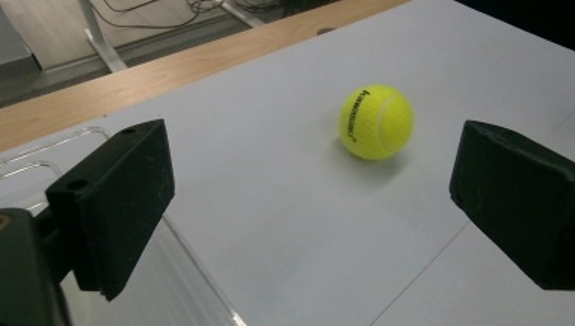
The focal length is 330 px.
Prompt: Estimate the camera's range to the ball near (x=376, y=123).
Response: Approximately 0.265 m.

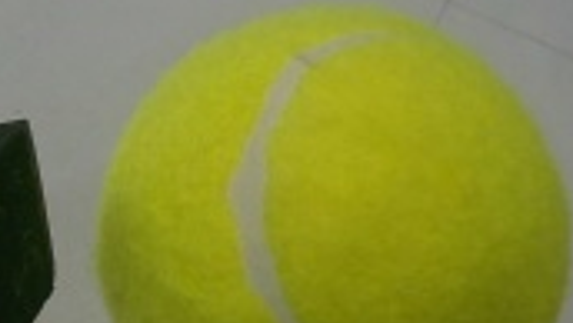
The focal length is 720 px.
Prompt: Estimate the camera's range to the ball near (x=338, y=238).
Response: Approximately 0.074 m.

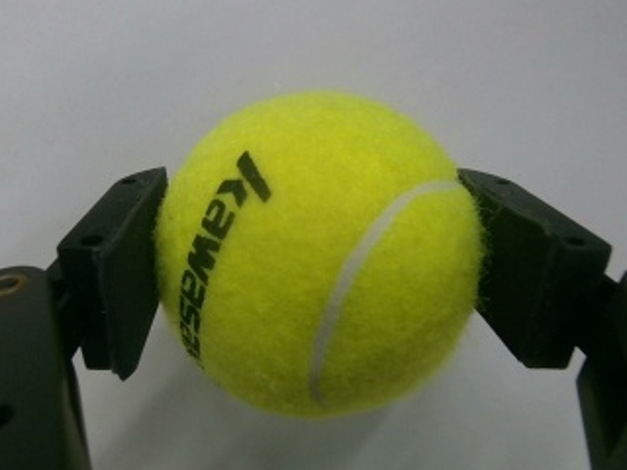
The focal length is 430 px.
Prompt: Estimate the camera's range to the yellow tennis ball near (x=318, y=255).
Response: Approximately 0.071 m.

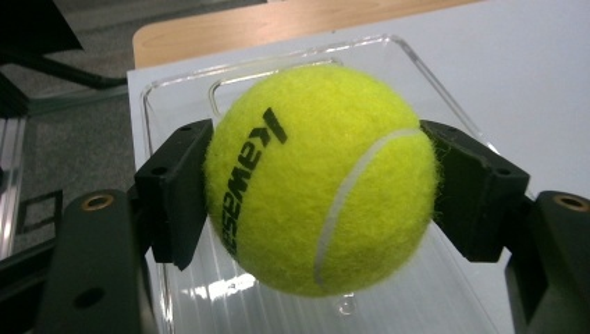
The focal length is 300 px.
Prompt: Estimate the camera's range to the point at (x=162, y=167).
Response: Approximately 0.079 m.

